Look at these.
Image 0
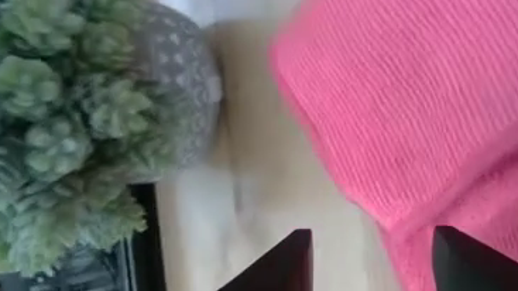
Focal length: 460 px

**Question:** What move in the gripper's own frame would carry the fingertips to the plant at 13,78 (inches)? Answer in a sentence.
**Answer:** To bring the fingertips to the plant at 13,78, the gripper must move 4.3 inches left, 1.3 inches up and 1.8 inches forward.

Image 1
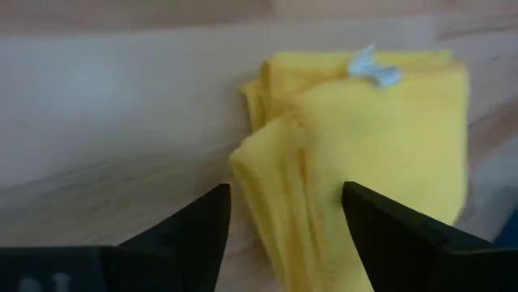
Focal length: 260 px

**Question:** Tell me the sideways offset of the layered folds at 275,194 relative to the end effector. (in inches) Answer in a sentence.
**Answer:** Laterally, the layered folds at 275,194 lie away from the gripper tips by 0.2 inches left.

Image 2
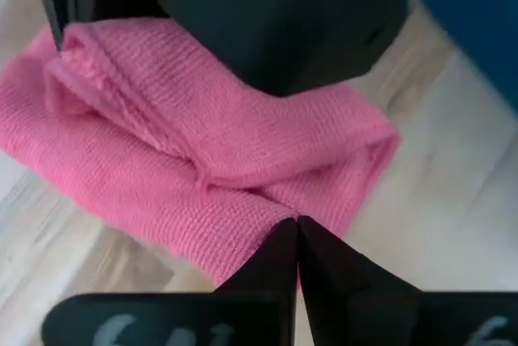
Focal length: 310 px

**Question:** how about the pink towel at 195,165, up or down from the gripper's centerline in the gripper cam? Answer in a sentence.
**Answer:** In the wrist camera frame, the gripper points at the pink towel at 195,165 by going up.

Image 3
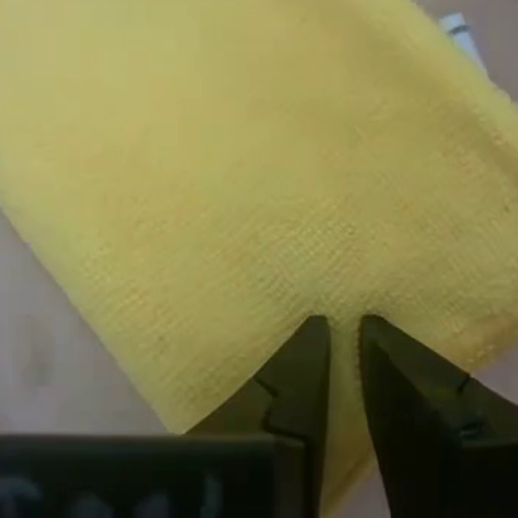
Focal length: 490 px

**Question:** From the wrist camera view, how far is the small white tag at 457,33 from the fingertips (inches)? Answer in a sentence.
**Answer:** The straight-line distance between the gripper tips and the small white tag at 457,33 is 3.0 inches.

